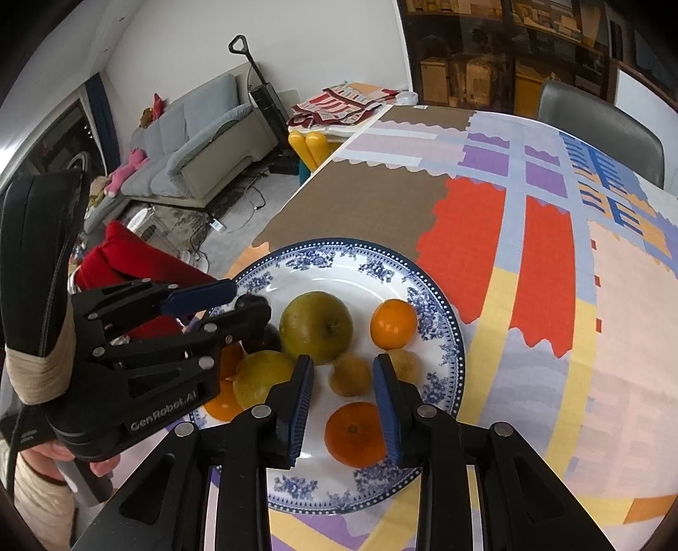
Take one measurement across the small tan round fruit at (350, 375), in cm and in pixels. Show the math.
Actual size ≈ 2.7 cm
Edge pixels: (350, 352), (350, 396)
Size in the image = 396 - 352 = 44 px
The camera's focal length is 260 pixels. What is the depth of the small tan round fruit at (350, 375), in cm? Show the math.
Depth = focal length · actual size / size in the image = 260 · 2.7 / 44 = 16.0 cm
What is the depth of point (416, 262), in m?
0.21
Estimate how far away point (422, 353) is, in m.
0.17
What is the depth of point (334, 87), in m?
1.13
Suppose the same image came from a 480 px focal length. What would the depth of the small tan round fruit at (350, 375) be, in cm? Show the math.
Depth = focal length · actual size / size in the image = 480 · 2.7 / 44 = 29.5 cm
